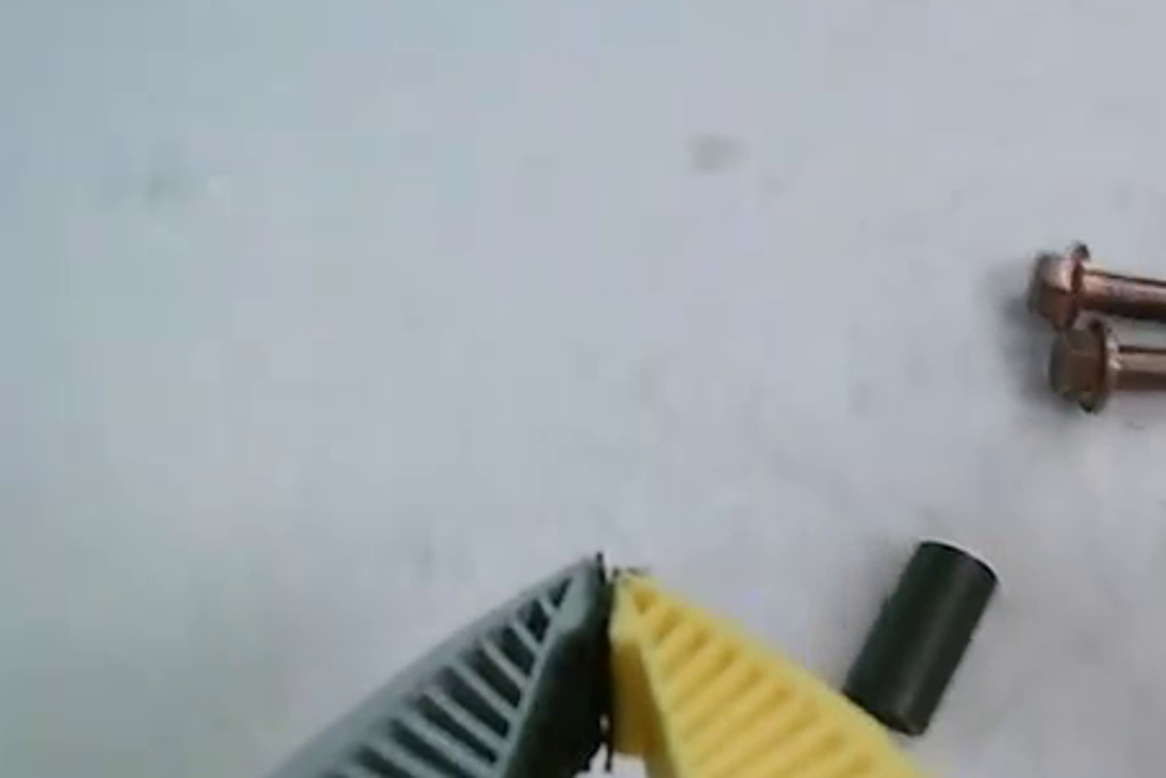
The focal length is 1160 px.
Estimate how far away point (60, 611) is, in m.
0.261
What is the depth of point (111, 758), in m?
0.244
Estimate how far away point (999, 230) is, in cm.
27.8
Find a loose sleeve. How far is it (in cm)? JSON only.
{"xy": [920, 635], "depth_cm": 22.0}
